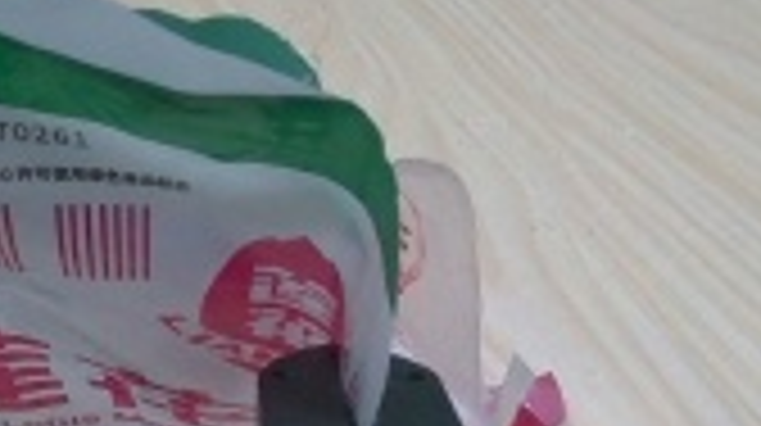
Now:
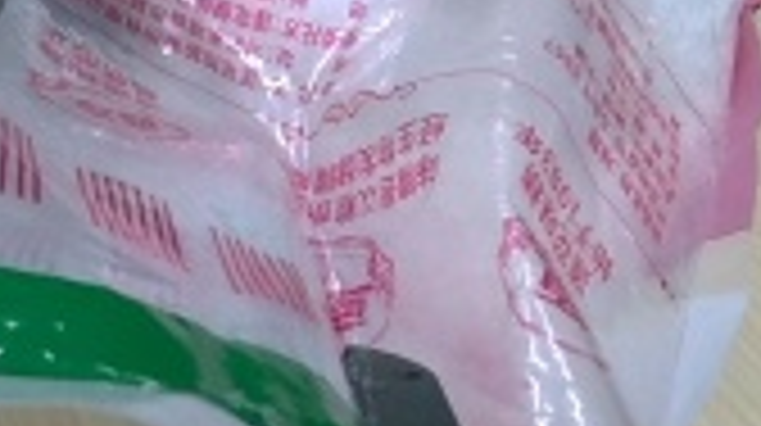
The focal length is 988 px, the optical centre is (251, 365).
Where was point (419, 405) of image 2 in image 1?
on the gripper
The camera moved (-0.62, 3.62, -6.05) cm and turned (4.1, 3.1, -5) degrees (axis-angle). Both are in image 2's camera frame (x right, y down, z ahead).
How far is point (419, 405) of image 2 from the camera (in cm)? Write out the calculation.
Match in image 1: it moves with the camera, so can't triangulate
Depth by eye ≈ 9.7 cm
